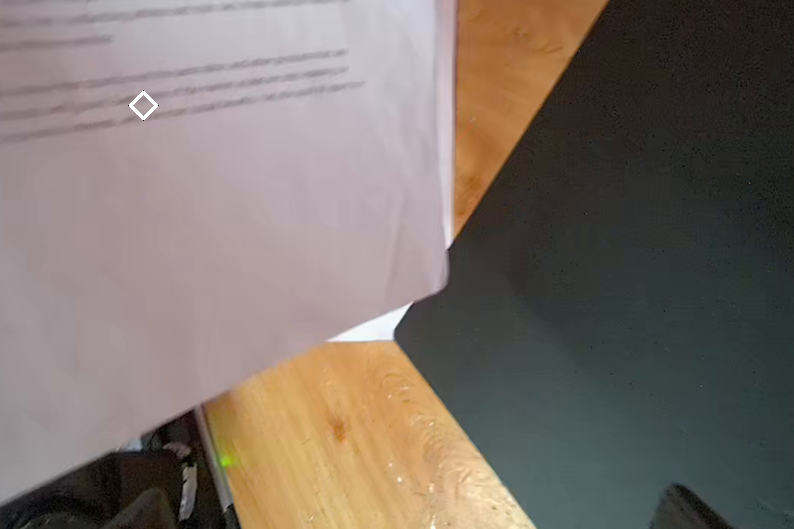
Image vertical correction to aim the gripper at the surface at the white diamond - up
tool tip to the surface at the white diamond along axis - 0.084 m
